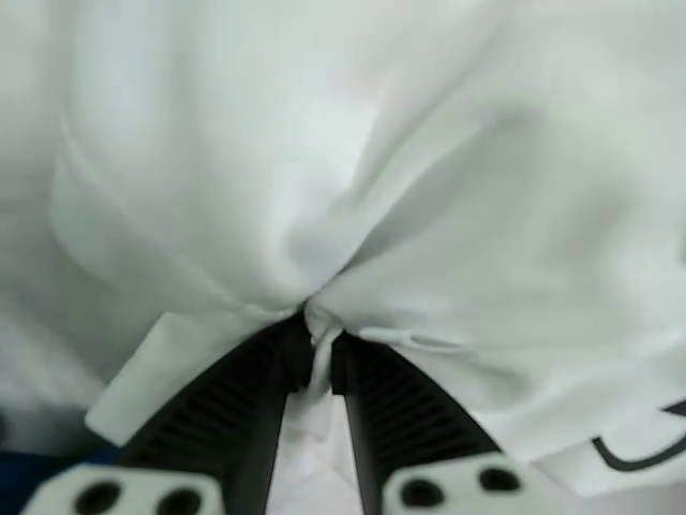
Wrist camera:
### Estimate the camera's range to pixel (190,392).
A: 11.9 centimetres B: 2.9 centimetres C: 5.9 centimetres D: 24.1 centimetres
A

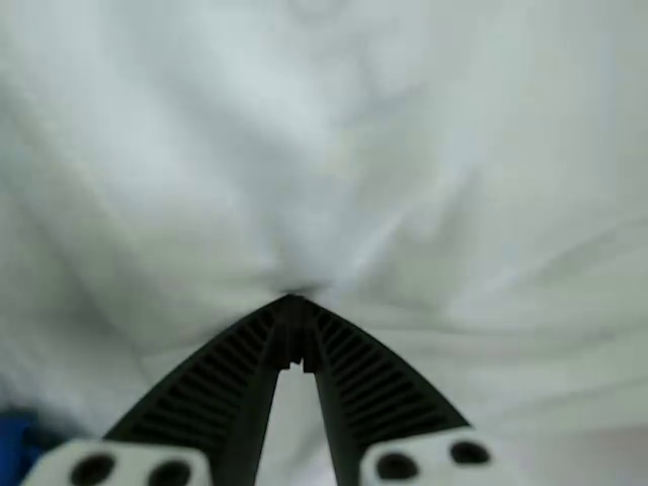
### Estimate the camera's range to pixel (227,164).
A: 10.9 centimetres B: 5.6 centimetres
A

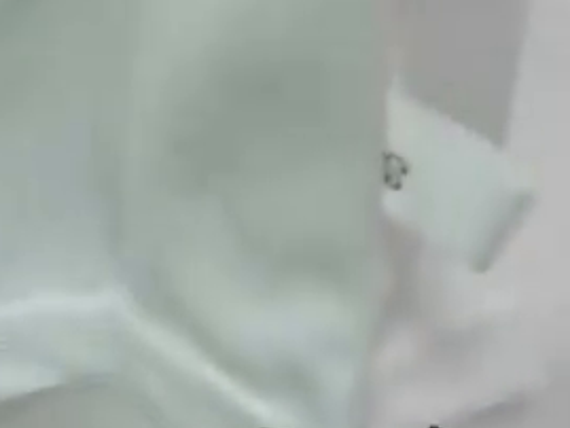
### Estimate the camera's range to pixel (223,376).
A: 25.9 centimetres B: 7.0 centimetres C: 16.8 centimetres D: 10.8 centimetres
C

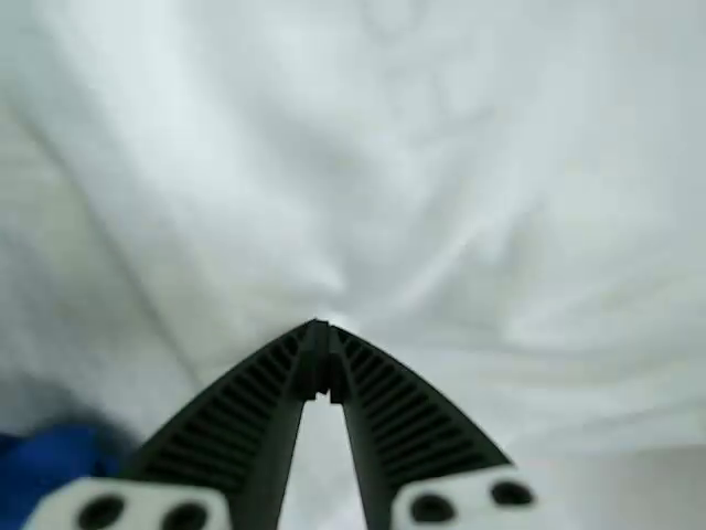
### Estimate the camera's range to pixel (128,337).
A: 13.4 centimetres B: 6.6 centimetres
A

